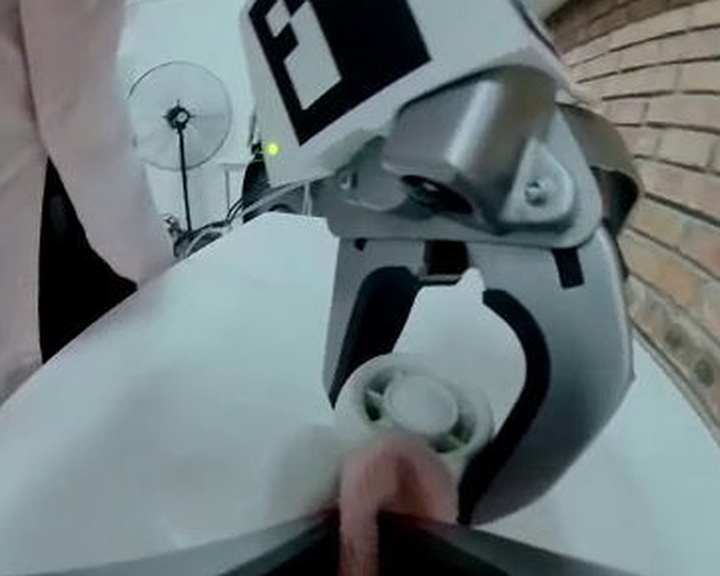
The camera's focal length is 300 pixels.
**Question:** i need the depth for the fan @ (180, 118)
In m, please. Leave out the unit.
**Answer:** 1.785

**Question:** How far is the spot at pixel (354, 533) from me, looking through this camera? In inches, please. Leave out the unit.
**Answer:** 2.4

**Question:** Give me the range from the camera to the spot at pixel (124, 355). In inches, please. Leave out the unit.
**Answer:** 6.9

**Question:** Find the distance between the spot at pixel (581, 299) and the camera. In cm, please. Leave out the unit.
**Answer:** 8.3

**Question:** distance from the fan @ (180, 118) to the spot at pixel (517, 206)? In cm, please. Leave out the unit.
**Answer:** 237.2

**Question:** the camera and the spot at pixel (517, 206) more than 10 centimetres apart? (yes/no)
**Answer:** no

